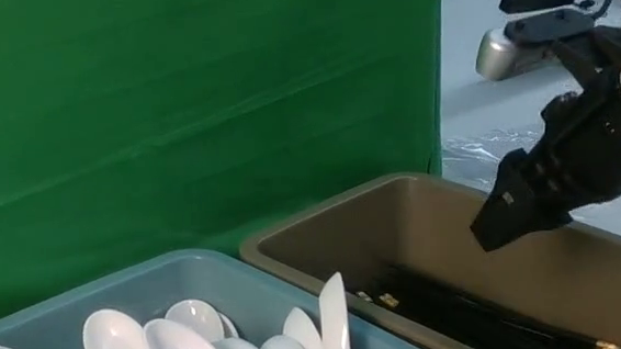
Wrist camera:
The distance between the lens and pixel (290, 345) is 648 millimeters.
The distance between the lens and pixel (295, 216) is 835 millimeters.
The distance between the lens and pixel (495, 148) is 1245 millimeters.
